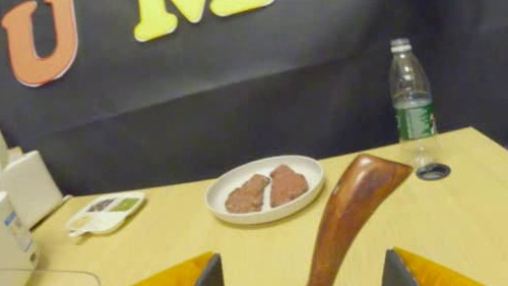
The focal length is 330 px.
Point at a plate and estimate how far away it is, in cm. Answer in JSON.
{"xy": [303, 165], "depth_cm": 60.8}
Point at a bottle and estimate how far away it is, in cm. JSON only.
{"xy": [406, 80], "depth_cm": 46.8}
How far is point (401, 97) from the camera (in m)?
0.48
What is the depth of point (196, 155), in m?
0.79
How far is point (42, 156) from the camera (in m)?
0.72
